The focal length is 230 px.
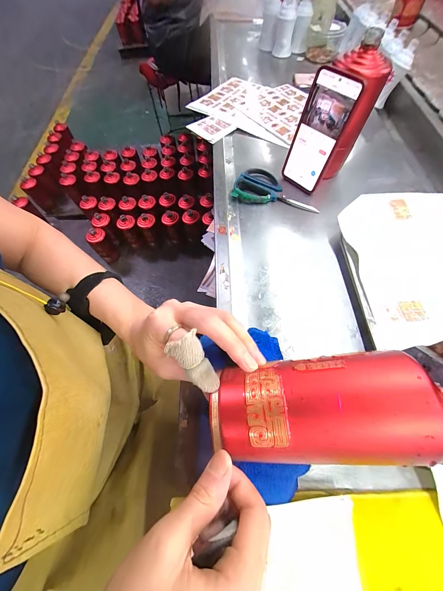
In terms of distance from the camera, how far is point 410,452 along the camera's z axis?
0.556 ft

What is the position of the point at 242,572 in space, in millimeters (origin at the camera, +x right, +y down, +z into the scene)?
(12, 156, 132)

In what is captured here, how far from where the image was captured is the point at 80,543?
292mm

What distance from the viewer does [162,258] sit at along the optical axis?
1.165 metres

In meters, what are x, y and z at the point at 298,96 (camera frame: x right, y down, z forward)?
(0.212, -0.550, 0.646)

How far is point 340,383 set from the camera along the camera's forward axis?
0.609ft

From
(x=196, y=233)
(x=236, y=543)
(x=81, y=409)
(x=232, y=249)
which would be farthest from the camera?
(x=196, y=233)

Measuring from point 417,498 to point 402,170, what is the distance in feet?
1.926

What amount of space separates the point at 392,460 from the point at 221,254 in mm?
314

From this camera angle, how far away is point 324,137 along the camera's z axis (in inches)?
15.51

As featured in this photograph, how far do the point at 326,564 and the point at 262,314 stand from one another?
257 mm

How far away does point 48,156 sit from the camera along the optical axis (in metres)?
1.319

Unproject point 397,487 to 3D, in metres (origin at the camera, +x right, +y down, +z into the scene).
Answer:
(0.191, 0.209, 0.256)

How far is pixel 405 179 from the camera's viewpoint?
19.65 inches

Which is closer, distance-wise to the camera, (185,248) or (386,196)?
(386,196)

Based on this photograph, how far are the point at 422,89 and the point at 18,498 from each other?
3.284ft

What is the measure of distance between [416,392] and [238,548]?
162mm

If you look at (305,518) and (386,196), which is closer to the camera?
(305,518)

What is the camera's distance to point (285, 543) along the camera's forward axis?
8.41 inches

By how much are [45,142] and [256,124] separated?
1.411 meters

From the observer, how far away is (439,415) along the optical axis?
0.170 metres

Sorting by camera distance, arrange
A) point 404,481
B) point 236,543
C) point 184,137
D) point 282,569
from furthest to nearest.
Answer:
point 184,137, point 404,481, point 282,569, point 236,543

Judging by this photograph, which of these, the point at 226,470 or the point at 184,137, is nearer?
the point at 226,470
